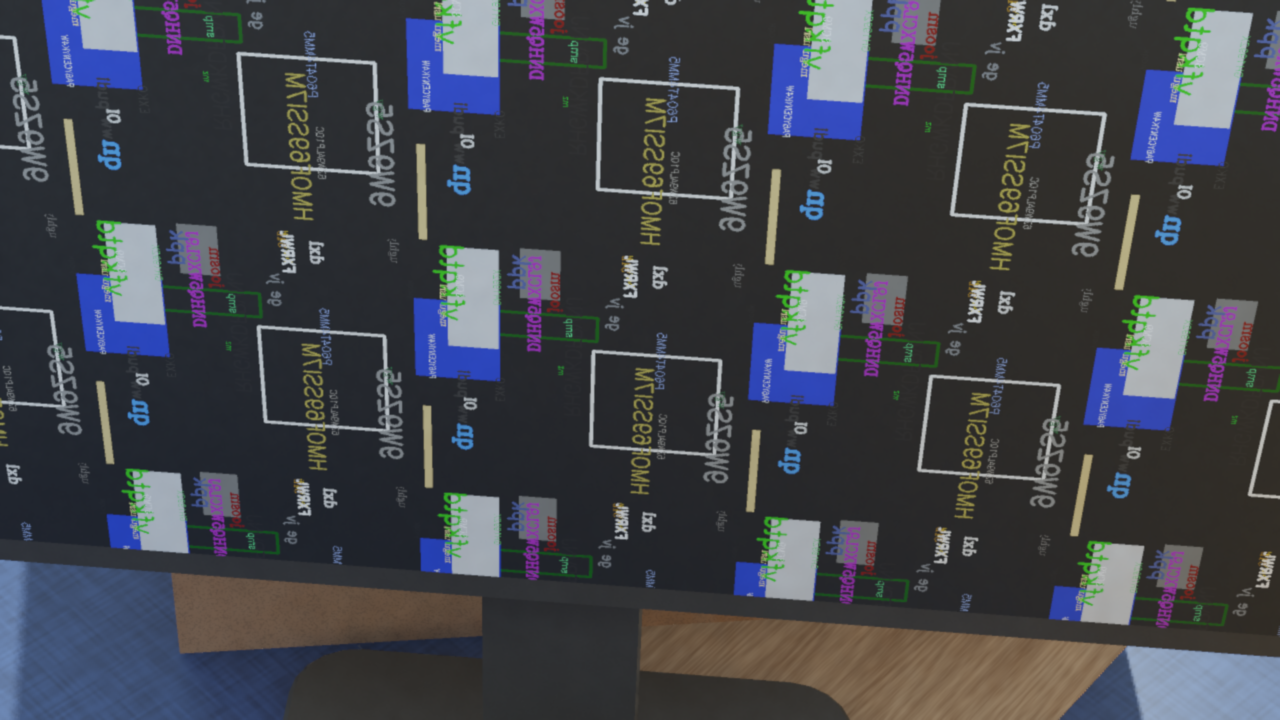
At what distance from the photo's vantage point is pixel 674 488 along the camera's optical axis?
98.0cm

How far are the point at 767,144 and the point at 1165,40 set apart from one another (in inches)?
4.74

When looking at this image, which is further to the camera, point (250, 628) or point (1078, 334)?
point (250, 628)

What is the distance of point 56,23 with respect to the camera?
2.864 feet

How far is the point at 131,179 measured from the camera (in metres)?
0.91

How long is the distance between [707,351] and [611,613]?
0.14 metres

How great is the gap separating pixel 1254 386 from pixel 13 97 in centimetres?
39.2

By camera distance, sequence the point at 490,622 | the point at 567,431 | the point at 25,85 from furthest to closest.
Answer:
1. the point at 490,622
2. the point at 567,431
3. the point at 25,85

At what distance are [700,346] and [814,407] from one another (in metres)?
0.04

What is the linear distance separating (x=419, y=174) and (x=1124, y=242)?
0.21m

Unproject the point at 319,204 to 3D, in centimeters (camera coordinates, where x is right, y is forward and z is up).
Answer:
(-9.8, 91.1, 4.8)

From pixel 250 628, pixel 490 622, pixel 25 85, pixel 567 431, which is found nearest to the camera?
pixel 25 85

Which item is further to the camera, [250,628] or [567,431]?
[250,628]

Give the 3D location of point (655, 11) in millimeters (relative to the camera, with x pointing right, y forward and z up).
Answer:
(4, 854, 100)

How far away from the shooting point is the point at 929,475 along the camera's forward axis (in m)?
0.97

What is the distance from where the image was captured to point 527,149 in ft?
2.92

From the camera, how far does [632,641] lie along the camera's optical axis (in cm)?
104.6

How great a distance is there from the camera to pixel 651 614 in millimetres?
1198

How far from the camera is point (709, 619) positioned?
1.20 meters

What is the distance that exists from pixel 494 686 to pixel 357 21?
0.975 ft

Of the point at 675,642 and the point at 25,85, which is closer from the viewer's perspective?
the point at 25,85

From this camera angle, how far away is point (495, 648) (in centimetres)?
105.4

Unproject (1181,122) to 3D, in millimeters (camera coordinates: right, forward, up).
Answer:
(158, 866, 69)
